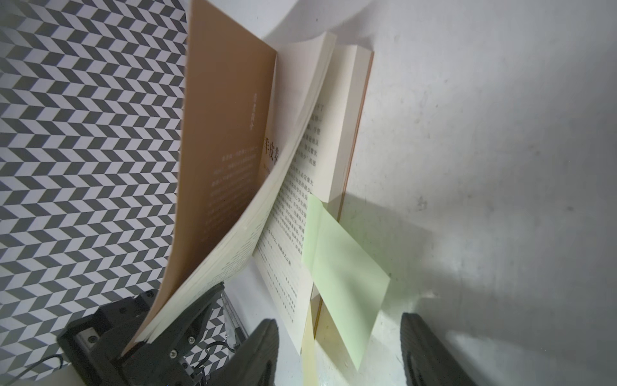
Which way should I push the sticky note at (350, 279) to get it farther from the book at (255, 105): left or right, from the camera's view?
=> right
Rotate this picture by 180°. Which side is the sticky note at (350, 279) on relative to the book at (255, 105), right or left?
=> left
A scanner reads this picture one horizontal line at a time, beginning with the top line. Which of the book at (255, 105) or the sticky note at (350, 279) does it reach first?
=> the book
